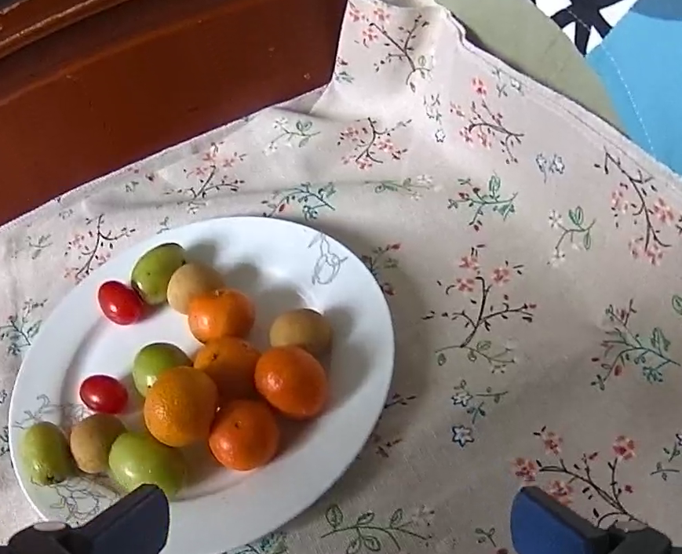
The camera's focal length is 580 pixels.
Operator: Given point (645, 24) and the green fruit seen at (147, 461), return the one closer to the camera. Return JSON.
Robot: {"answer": "point (645, 24)"}
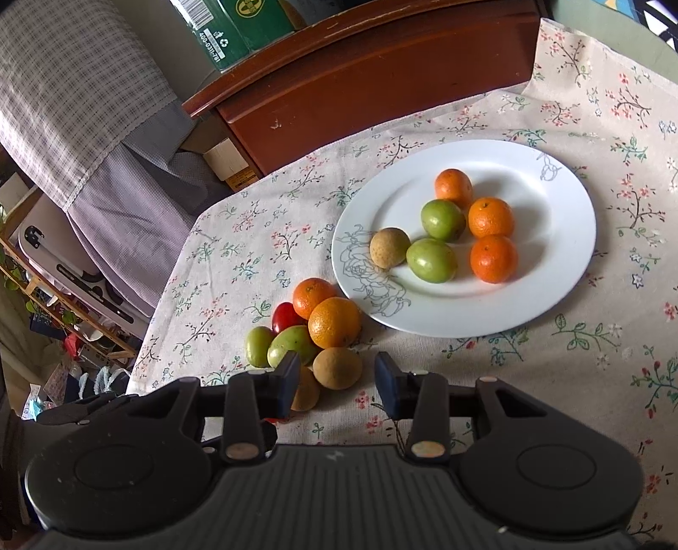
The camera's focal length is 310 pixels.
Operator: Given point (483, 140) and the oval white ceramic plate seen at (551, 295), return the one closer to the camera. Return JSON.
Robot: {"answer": "oval white ceramic plate seen at (551, 295)"}
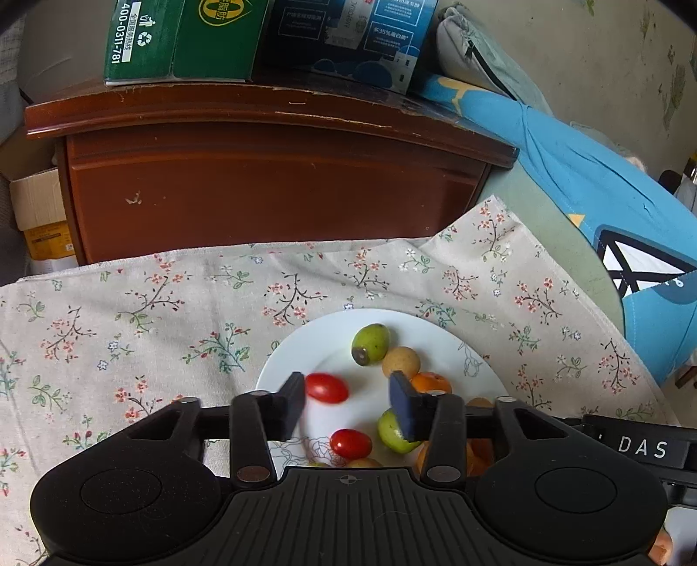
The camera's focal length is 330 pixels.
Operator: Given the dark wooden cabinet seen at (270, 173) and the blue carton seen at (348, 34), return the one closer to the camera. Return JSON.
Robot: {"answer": "dark wooden cabinet"}
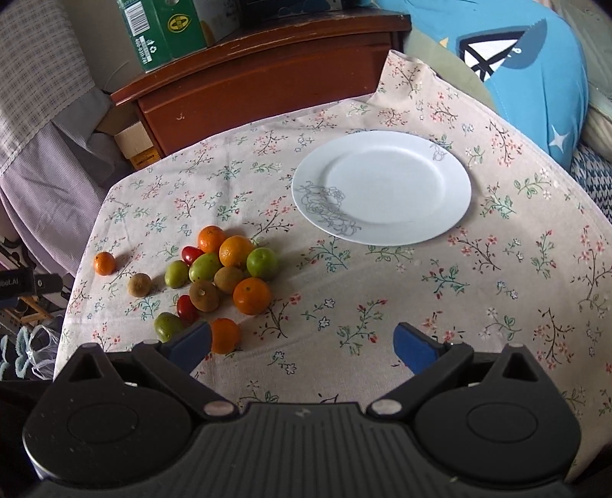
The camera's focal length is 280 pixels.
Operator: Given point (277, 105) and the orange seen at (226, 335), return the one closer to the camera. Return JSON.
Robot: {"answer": "orange seen at (226, 335)"}
